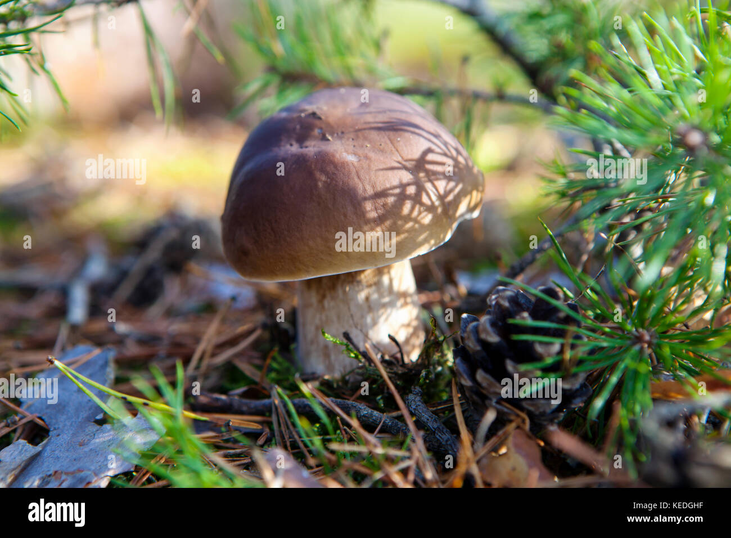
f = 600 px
Operator: Of the fallen leaf seen at <514, 462> and the mushroom seen at <348, 215>, which one is farther from the camera?
Robot: It would be the mushroom.
Operator: Tell me how far into the scene the thin dry stick seen at <406, 418> sits, measured from the camera. Report lengths in m.
Robot: It's about 0.187 m away.
Operator: Find the real distance, not the image one, between the fallen leaf seen at <514, 462> and the mushroom seen at <348, 215>. Report lengths in m.
Robot: approx 0.095 m
Operator: Please tell me the depth of the twig seen at <306, 409> as seen from the camera. Report lengths in m.
Robot: The depth is 0.214 m.
Operator: Is it the case that pixel <393, 156> lies farther from the camera than the pine cone? Return a boolean.
Robot: True
Operator: In this picture, how far from the camera is pixel <295, 268>? Report lengths in m.
Robot: Roughly 0.212 m from the viewpoint.
Operator: What distance separates the pine cone seen at <507, 355> from the thin dry stick seen at <406, 418>? Report lengths in m.
Robot: That's roughly 0.038 m.
